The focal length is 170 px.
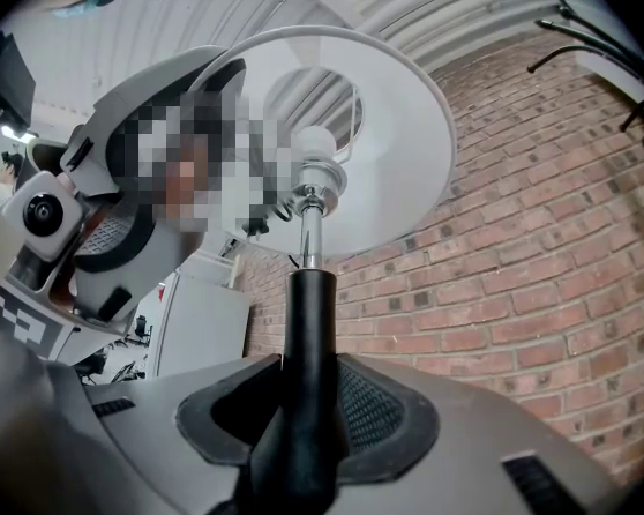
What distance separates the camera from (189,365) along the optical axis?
2.350 ft

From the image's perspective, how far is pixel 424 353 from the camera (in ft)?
1.249

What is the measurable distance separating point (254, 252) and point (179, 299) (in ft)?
2.996

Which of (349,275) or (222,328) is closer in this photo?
(349,275)

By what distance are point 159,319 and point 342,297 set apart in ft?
3.323

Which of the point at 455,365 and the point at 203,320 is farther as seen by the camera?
the point at 203,320

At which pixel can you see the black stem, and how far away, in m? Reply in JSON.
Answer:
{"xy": [311, 322], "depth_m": 0.096}

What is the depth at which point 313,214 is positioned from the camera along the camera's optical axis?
0.377 feet

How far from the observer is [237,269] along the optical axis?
5.565 feet

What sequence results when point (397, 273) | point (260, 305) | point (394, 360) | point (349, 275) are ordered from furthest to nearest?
point (260, 305), point (349, 275), point (397, 273), point (394, 360)

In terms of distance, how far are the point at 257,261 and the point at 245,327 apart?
0.618 m

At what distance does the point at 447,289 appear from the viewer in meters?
0.402

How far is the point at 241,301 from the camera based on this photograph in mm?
1096

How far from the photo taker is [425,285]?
0.449 meters

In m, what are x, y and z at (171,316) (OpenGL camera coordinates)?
(-0.836, -0.323, -0.739)

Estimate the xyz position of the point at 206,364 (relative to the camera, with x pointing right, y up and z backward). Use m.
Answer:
(-0.672, -0.621, -0.785)

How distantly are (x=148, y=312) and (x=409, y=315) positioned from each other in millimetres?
5879

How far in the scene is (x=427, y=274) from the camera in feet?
1.495
